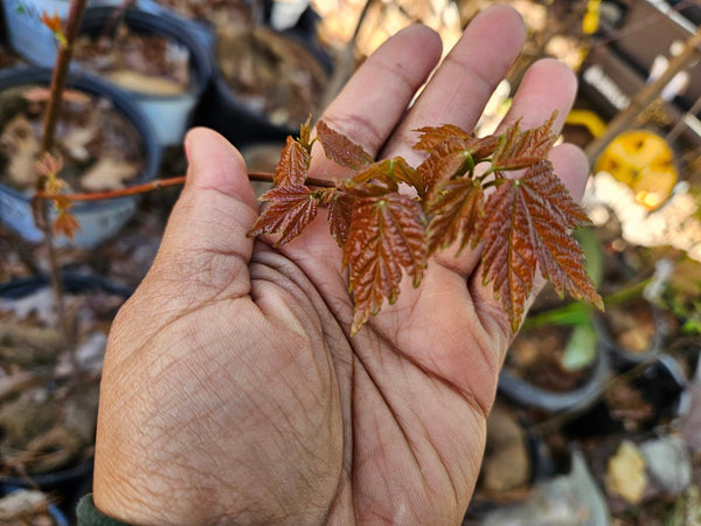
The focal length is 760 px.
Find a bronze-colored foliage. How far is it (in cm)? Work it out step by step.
Position in the image: (438, 212)
Edges: (263, 198), (585, 222)
Size in pixels = √((585 − 263)² + (222 − 198)²) = 323 px
Physical size ≈ 11.3 cm
Depth = focal length × physical size / size in pixels = 760 × 11.3 / 323 = 26.6 cm
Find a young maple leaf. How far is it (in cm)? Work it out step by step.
Position in the image: (533, 240)
Edges: (516, 329), (528, 170)
Size in pixels = √((528 − 516)² + (329 − 170)²) = 159 px
Physical size ≈ 5.6 cm
Depth = focal length × physical size / size in pixels = 760 × 5.6 / 159 = 26.8 cm
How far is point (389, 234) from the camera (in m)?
0.267
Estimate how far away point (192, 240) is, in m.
0.310
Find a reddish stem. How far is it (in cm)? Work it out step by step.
Position in the image: (165, 184)
Edges: (36, 195), (331, 181)
Size in pixels = √((331 − 36)² + (195 − 181)²) = 295 px
Physical size ≈ 12.0 cm
Depth = focal length × physical size / size in pixels = 760 × 12.0 / 295 = 30.9 cm
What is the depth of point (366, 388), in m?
0.330
